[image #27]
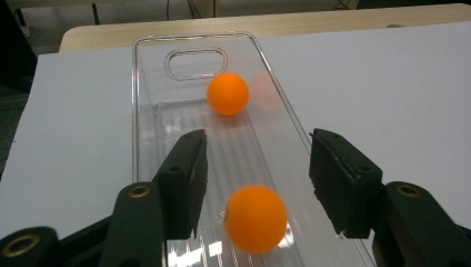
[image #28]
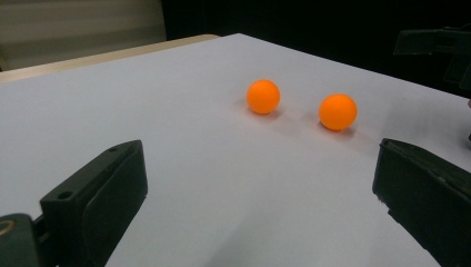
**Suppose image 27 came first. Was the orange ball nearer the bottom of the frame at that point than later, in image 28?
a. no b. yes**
b

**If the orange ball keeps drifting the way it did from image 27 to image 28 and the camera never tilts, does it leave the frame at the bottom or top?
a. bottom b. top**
b

